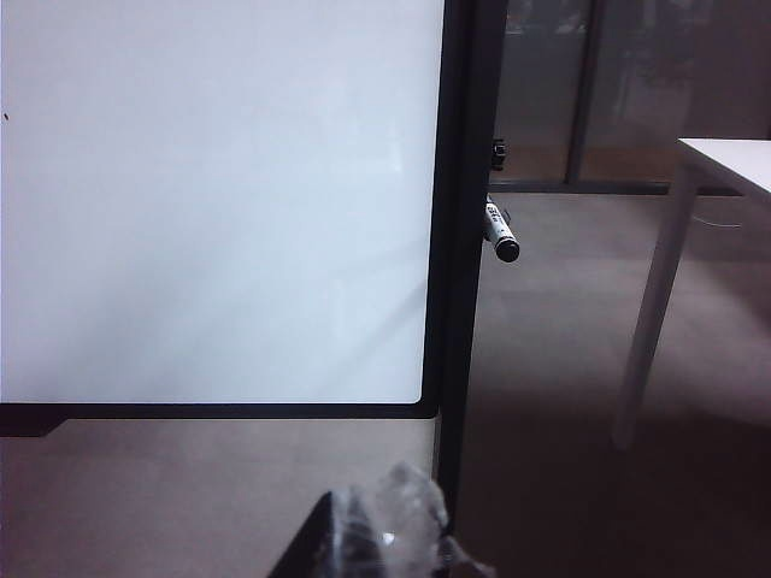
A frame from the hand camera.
How far forward until the jaws are level with the marker pen at (500, 233) (cm)?
The marker pen at (500, 233) lies ahead of the gripper tips, along the gripper axis, by 28.7 centimetres.
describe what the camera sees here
A black-framed whiteboard with a marker sticking out at its right edge, a white table to the right, grey floor, and a blurry gripper wrapped in clear plastic at the bottom.
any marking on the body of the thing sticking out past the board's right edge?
Yes, there's dark printing on its white body.
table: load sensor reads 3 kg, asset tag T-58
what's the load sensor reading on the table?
3 kg
Lateral offset direction of the marker pen at (500, 233) relative to the TCP: left or right?
Aligning the TCP with the marker pen at (500, 233) requires a shift to the right.
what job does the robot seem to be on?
Possibly reaching for the marker
